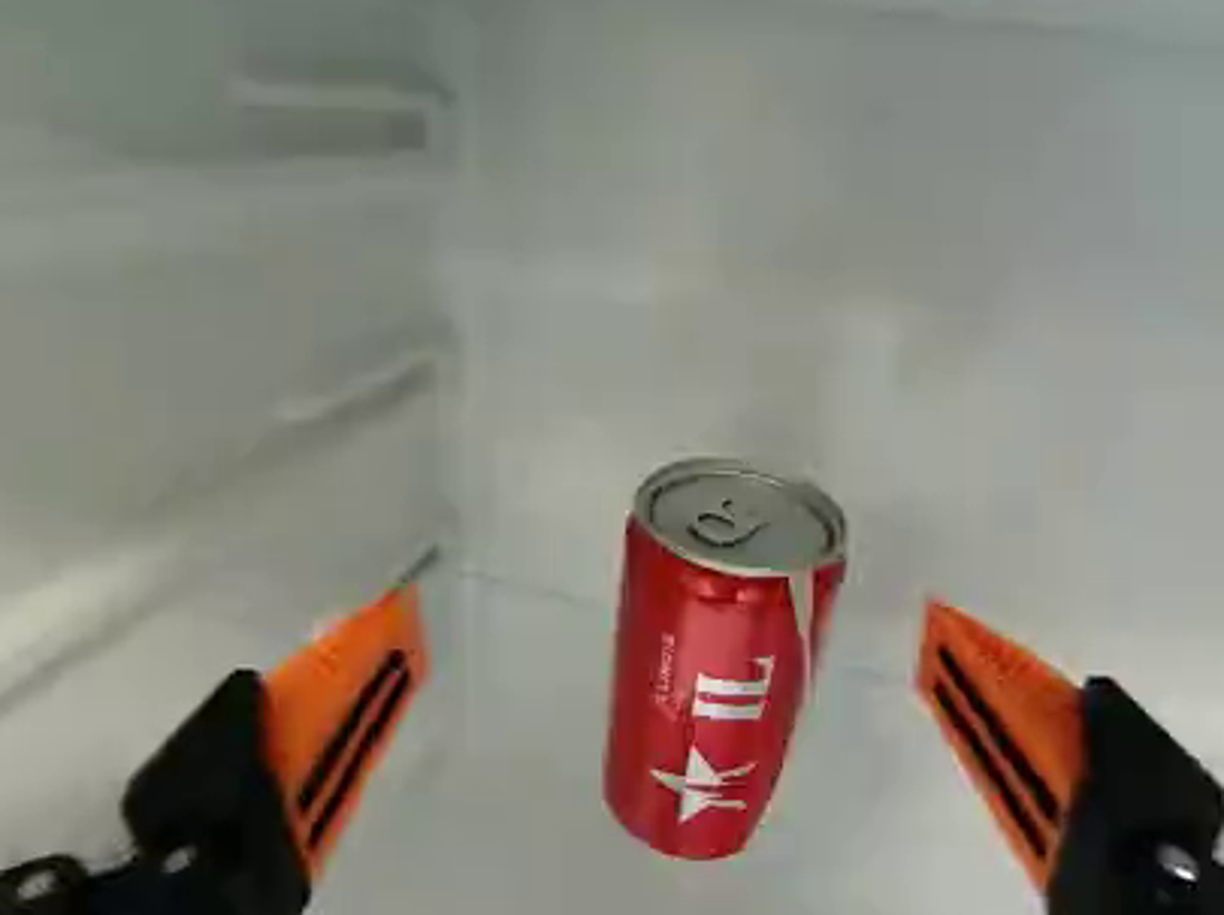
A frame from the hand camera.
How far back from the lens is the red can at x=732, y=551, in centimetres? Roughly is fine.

about 17 cm

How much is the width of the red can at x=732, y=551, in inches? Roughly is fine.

about 2 in

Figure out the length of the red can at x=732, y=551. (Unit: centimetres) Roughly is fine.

about 11 cm

